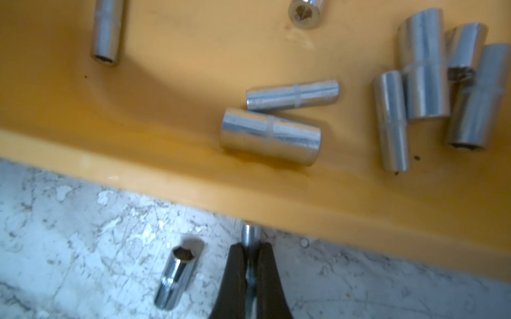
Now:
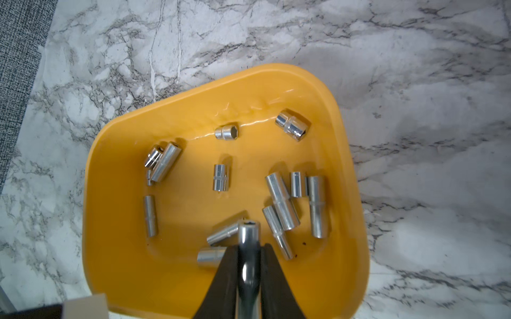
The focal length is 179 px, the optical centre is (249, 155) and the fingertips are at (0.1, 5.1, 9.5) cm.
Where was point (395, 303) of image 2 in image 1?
out of view
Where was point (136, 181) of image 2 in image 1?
out of view
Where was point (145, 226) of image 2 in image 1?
[91, 30]
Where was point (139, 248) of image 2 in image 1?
[63, 73]
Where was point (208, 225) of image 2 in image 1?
[238, 82]
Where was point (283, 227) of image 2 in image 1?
[410, 112]
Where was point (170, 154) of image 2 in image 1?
out of view
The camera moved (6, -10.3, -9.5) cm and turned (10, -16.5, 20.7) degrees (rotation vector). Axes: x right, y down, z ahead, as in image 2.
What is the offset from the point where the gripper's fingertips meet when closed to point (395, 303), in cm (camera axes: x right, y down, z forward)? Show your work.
In image 1: out of view, so can't triangulate
Depth by eye ≈ 13.7 cm
Right of the camera ≈ 11.1 cm
Down from the camera ≈ 10.6 cm
Offset = (right, down, depth) - fingertips = (11.1, 10.6, 13.7) - (0.1, 5.1, 9.5) = (11.0, 5.5, 4.2) cm
Between the fingers? no
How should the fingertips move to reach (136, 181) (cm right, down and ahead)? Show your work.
In image 1: out of view, so can't triangulate
Depth by eye ≈ 22.8 cm
Right of the camera ≈ -14.4 cm
Down from the camera ≈ 3.1 cm
Offset = (right, down, depth) - fingertips = (-14.4, 3.1, 22.8) - (0.1, 5.1, 9.5) = (-14.5, -2.0, 13.3) cm
Between the fingers? no
